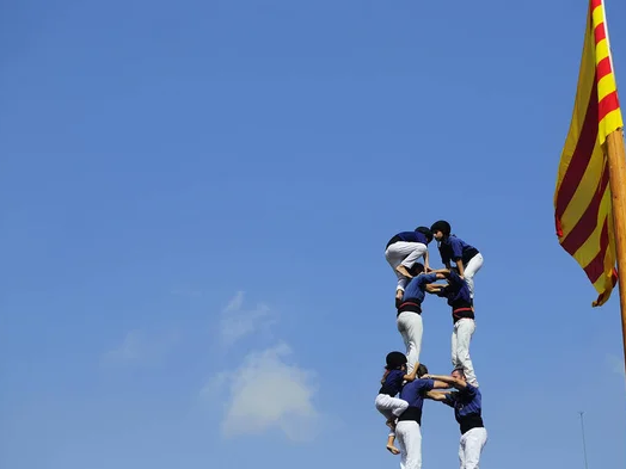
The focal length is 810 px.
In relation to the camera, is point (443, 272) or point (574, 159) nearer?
point (574, 159)

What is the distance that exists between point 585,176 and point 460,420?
7001 mm

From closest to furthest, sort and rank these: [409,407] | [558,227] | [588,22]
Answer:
[588,22] → [558,227] → [409,407]

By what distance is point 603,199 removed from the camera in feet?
37.3

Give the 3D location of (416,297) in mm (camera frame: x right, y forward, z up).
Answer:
(2383, 18660, -1456)

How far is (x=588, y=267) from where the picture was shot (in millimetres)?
12676

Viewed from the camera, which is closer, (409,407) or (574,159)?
(574,159)

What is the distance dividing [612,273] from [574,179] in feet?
4.96

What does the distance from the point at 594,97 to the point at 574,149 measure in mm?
1290

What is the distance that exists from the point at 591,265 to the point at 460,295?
6.13m

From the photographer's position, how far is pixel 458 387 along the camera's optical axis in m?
16.9

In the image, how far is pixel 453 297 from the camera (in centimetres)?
1864

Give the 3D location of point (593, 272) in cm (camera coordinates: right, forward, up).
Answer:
(433, 1249, -59)

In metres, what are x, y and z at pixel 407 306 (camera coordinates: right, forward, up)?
(2.18, 18.60, -1.64)

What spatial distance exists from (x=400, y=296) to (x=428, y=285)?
78 centimetres

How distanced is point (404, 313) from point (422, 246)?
175 centimetres

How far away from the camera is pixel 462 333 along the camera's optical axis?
59.5 ft

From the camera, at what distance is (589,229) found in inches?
483

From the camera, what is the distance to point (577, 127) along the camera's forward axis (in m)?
11.7

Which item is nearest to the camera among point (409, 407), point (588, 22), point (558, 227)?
point (588, 22)

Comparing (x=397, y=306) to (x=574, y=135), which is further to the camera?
(x=397, y=306)

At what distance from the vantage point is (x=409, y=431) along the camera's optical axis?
16.5m

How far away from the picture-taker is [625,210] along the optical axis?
928cm
